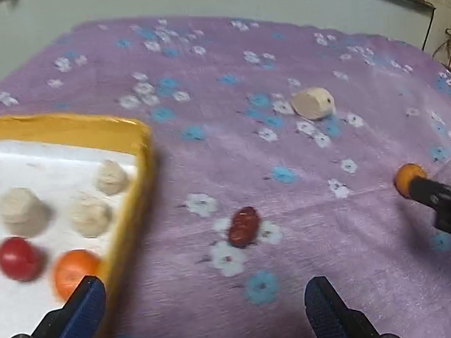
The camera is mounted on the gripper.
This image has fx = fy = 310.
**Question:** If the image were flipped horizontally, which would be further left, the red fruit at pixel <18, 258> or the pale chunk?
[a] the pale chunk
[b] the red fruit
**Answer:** a

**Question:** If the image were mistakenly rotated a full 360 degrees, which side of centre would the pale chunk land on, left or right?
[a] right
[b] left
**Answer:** a

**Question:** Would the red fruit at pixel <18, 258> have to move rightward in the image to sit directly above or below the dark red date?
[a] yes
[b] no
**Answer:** a

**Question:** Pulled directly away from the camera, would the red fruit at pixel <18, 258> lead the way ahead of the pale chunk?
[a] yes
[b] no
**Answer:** b

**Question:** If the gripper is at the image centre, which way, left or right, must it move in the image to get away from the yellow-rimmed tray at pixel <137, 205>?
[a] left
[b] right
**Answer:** b

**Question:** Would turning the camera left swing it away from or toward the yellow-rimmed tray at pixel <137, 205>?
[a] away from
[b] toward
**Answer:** b

